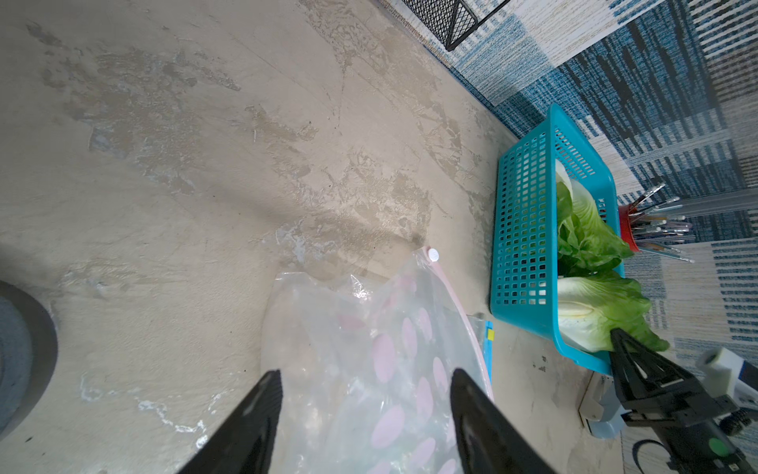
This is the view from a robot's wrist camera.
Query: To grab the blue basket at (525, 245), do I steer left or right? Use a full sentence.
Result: To line up with the blue basket, the gripper must shift right.
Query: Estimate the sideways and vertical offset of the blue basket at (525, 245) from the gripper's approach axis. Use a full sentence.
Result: In the end effector's frame, pointing the fingers straight at the blue basket at (525, 245) calls for a shift of 227 mm to the right and 102 mm down.
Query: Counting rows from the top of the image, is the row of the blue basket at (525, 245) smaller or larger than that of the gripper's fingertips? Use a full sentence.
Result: The row number is smaller for the blue basket at (525, 245).
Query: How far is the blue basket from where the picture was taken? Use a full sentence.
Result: The depth of the blue basket is 379 mm.
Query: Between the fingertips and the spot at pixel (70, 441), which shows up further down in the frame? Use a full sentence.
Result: The spot at pixel (70, 441) is further down in the frame.
